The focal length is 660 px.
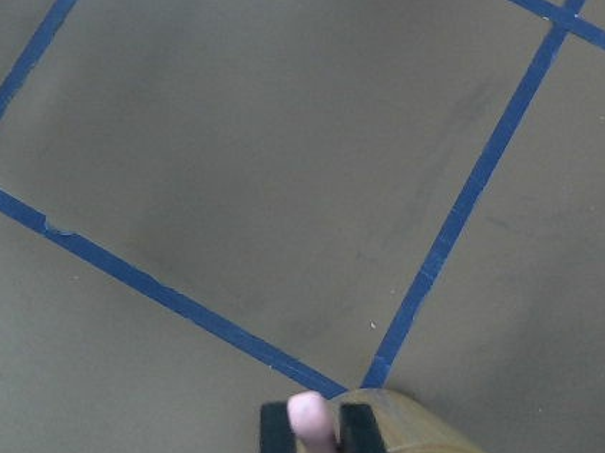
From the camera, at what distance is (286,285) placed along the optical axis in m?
0.348

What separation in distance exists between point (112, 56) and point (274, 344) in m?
0.177

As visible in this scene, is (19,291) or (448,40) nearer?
(19,291)

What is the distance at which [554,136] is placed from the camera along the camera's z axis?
36.2 cm

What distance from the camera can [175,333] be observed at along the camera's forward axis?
343 mm

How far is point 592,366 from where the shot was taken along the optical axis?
35.4 centimetres

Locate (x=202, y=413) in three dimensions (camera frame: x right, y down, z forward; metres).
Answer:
(-0.051, 0.096, 0.341)

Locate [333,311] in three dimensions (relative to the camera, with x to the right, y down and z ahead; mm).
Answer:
(16, 44, 349)

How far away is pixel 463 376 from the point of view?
35.0cm

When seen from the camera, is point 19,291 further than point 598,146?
No

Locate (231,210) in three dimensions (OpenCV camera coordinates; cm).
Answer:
(-3.8, -0.9, 34.9)

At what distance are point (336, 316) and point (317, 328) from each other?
0.039ft

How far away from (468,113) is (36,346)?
258mm

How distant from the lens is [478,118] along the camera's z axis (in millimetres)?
361

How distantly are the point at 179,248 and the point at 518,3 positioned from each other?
0.749 ft

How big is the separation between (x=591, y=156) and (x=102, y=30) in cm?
27.3

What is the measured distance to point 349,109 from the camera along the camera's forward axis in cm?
35.7

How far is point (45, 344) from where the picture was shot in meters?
0.339

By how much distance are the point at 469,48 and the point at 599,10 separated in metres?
0.077

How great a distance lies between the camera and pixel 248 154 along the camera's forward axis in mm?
352
